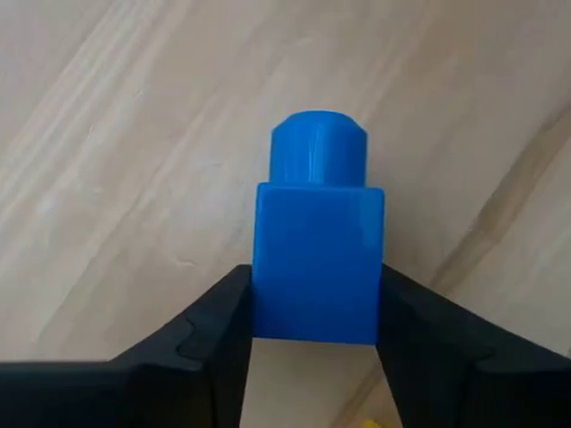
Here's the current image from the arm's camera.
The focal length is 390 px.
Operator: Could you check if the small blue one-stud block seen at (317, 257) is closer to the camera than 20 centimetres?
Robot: Yes.
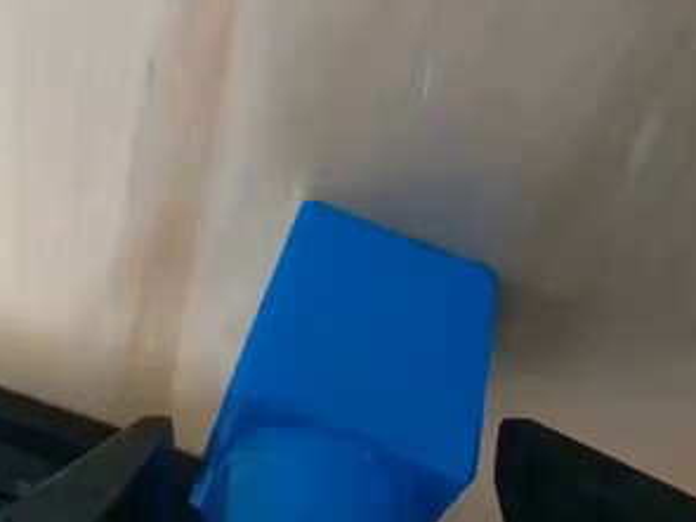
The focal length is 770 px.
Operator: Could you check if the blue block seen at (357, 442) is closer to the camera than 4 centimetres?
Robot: No.
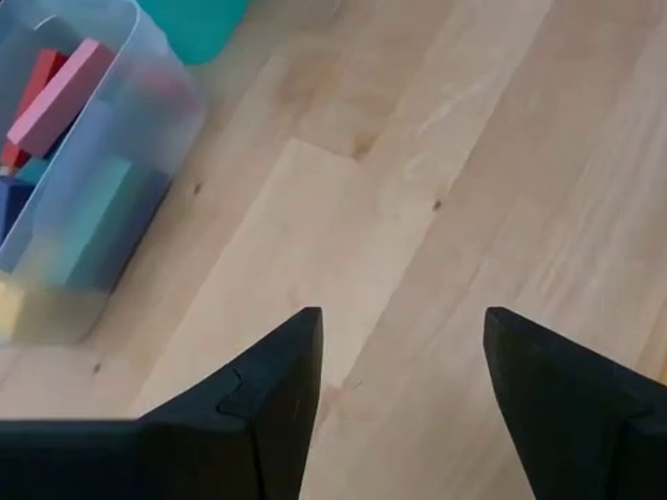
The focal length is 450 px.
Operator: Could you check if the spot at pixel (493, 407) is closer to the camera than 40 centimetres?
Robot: Yes.
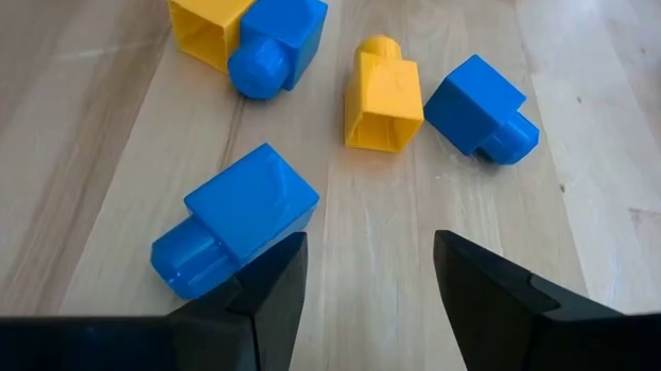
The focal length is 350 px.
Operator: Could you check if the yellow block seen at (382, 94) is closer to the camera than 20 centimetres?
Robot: Yes.
